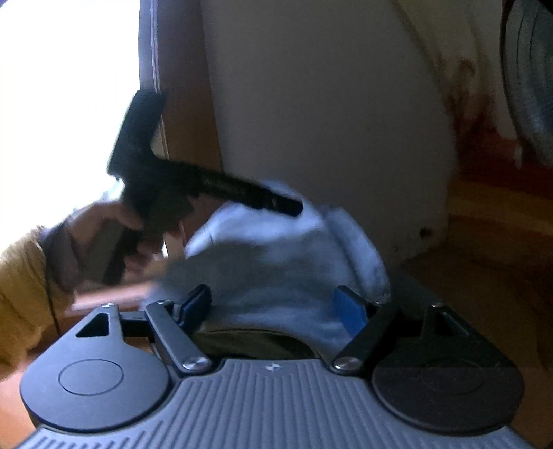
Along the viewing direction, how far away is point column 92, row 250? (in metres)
0.169 metres
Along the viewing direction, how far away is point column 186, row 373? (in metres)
0.053 metres
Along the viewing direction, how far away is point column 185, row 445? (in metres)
0.031 metres
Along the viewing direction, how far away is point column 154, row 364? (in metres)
0.053 metres
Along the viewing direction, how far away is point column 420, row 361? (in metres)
0.052 metres
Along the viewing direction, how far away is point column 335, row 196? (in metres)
0.478 metres
